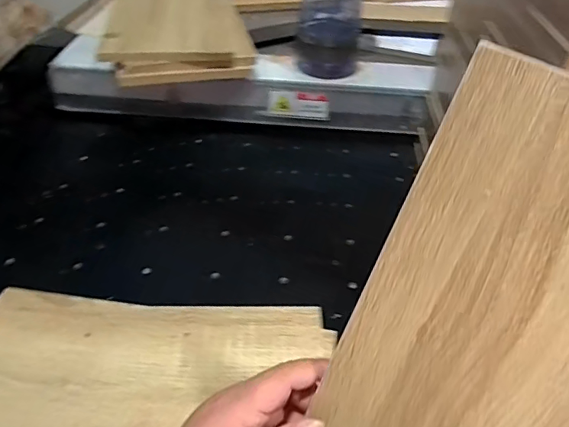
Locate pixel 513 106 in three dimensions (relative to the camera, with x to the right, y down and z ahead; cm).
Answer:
(10.2, -4.8, 21.7)

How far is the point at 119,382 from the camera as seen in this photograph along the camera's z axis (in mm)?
476

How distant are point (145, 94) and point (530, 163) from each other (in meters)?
0.72

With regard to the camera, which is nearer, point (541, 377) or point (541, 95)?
point (541, 95)

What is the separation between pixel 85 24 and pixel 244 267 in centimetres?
63.7

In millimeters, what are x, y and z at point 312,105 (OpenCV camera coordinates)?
(47, -178, 809)

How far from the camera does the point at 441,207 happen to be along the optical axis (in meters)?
0.24

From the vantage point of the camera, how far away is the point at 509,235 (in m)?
0.23

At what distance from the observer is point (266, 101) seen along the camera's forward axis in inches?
32.36

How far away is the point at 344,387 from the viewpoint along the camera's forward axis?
0.30 meters

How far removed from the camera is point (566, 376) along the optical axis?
0.23 metres

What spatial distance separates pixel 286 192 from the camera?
756mm

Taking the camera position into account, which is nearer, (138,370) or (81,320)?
(138,370)

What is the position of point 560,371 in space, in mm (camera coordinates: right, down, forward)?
(127, 72, 232)

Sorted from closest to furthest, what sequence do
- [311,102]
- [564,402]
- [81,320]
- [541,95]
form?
[541,95]
[564,402]
[81,320]
[311,102]

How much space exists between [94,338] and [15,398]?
0.263 feet

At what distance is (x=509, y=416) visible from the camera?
0.25 metres

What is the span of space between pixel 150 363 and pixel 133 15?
0.60 metres

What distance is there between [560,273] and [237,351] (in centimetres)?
34.6

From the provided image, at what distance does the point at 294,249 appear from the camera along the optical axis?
0.66m

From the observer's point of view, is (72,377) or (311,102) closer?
(72,377)

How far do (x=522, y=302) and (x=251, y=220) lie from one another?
0.50 m

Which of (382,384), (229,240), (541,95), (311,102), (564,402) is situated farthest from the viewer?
(311,102)
